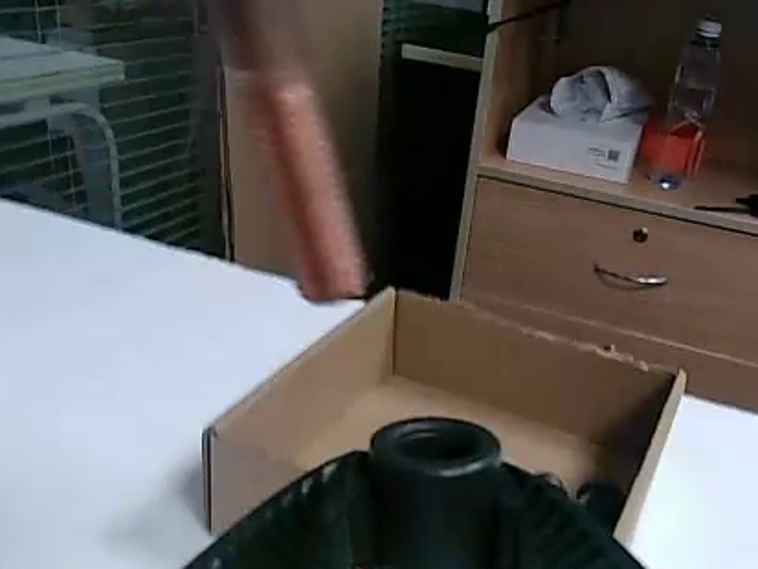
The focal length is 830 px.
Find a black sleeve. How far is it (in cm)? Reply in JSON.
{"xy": [434, 546], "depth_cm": 12.3}
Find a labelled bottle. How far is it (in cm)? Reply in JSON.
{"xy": [685, 103], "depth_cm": 115.8}
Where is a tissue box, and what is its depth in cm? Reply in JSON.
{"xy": [580, 147], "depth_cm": 119.7}
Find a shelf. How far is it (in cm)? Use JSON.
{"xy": [663, 195], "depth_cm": 116.9}
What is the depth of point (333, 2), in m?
1.280
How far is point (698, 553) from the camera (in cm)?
35.2
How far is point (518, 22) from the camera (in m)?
1.165
